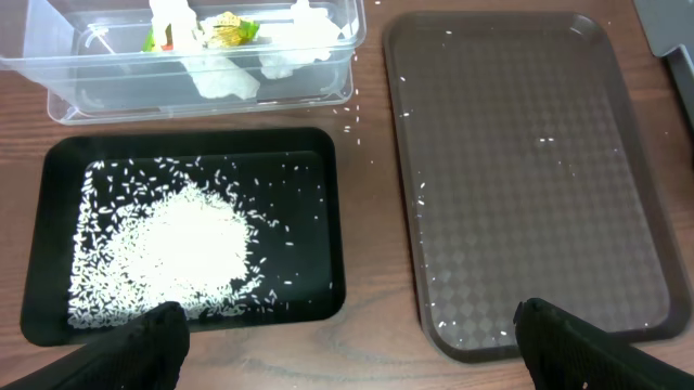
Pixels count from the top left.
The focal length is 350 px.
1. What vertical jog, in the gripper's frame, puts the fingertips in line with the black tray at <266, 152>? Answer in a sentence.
Shift 5.3 cm down.
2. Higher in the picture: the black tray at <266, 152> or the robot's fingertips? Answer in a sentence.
The black tray at <266, 152> is higher in the picture.
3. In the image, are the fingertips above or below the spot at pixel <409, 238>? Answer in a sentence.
The fingertips appear below the spot at pixel <409, 238> in the image.
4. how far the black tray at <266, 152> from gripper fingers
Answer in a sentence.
I'd put it at 31.0 cm.
